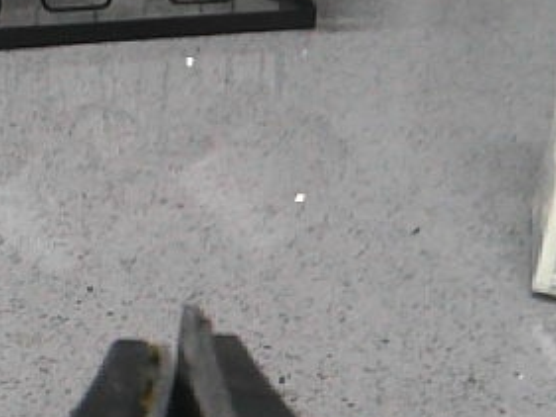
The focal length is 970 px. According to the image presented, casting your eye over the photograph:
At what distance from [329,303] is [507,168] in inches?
5.73

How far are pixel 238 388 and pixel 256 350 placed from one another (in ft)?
0.86

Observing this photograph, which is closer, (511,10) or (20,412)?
(20,412)

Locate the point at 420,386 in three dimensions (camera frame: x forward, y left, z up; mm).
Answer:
(358, -50, -64)

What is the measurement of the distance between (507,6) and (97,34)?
0.911 ft

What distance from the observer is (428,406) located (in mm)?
350

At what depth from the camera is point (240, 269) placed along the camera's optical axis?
1.332 ft

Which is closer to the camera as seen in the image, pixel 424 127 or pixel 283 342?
pixel 283 342

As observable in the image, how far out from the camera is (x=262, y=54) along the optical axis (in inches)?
23.07

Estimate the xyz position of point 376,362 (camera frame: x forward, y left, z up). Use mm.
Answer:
(366, -36, -57)

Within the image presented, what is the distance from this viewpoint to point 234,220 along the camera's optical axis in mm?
436

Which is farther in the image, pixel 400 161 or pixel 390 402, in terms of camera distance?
pixel 400 161

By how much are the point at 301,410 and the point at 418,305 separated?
3.08 inches

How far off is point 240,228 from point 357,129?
0.372 ft

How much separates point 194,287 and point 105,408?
29.5 centimetres

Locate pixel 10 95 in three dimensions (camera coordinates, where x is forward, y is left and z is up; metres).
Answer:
(0.524, 0.148, 0.062)

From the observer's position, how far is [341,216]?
446mm

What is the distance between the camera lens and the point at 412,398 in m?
0.35

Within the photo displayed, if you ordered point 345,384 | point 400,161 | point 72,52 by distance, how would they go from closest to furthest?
point 345,384
point 400,161
point 72,52

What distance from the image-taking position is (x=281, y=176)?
471 mm

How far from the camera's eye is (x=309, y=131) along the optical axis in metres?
0.51

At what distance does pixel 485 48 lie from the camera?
2.008 ft

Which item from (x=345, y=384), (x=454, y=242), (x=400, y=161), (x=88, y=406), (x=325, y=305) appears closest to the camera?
(x=88, y=406)
